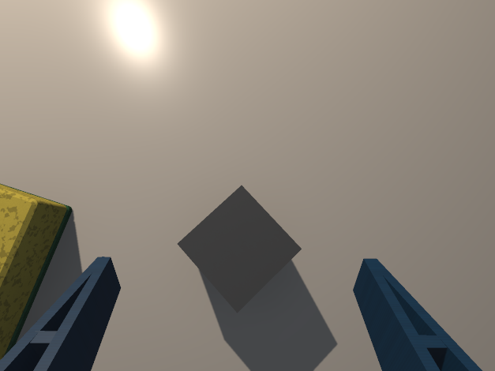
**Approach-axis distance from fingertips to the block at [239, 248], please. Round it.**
5cm

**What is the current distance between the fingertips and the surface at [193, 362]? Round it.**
13cm

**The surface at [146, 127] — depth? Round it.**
21cm

